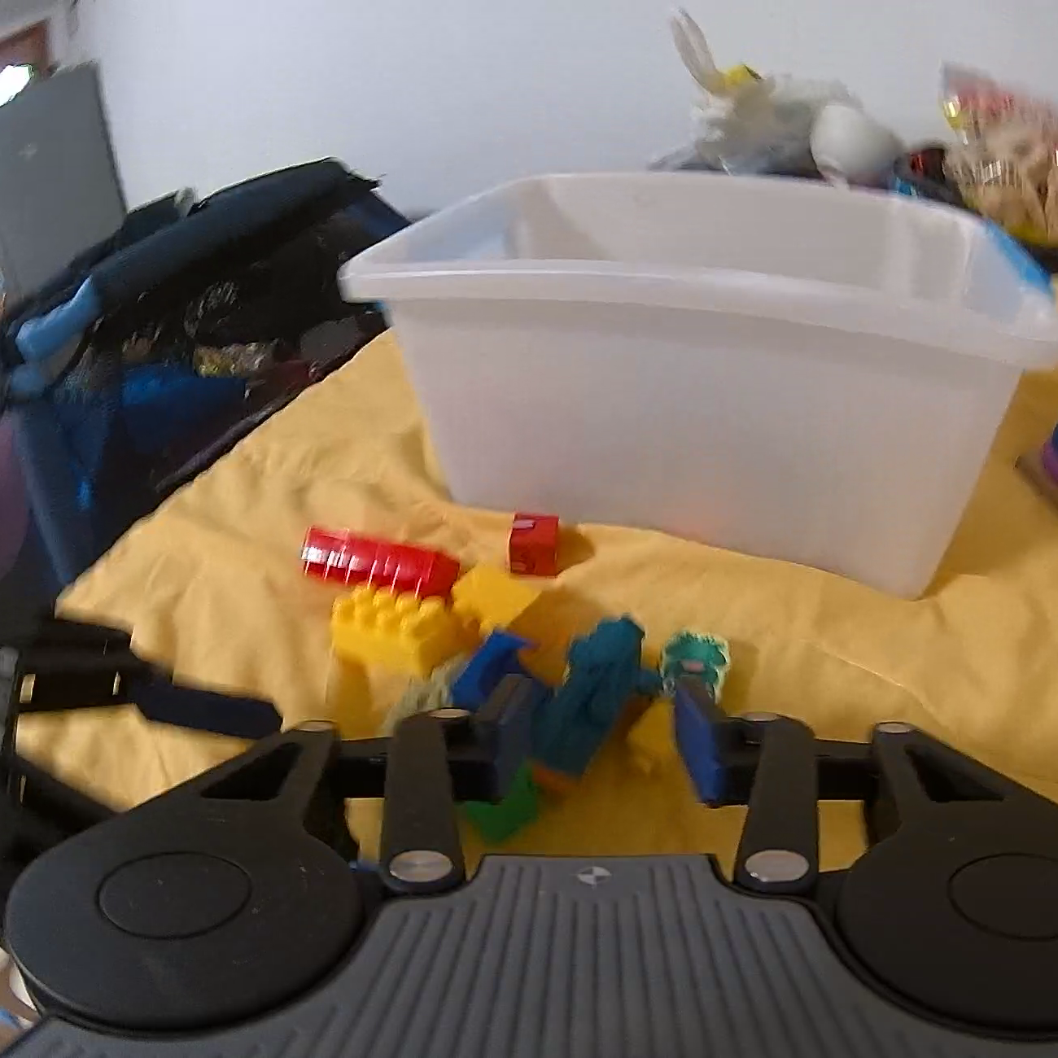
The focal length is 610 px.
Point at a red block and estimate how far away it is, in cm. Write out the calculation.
Position in the image: (535, 534)
Edge pixels: (533, 574), (534, 514)
Size in pixels = sqrt((534 - 533)**2 + (574 - 514)**2) = 60 px
Physical size ~ 2.5 cm
Distance = focal length * physical size / size in pixels = 610 * 2.5 / 60 = 25.4 cm
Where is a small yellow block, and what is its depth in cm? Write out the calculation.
Position in the image: (391, 630)
Edge pixels: (394, 668), (406, 592)
Size in pixels = sqrt((406 - 394)**2 + (668 - 592)**2) = 77 px
Physical size ~ 2.9 cm
Distance = focal length * physical size / size in pixels = 610 * 2.9 / 77 = 23.0 cm
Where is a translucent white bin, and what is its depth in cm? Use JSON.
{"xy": [784, 369], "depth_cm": 18.0}
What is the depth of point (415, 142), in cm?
78.7
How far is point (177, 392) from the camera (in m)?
0.633
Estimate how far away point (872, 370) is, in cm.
16.9
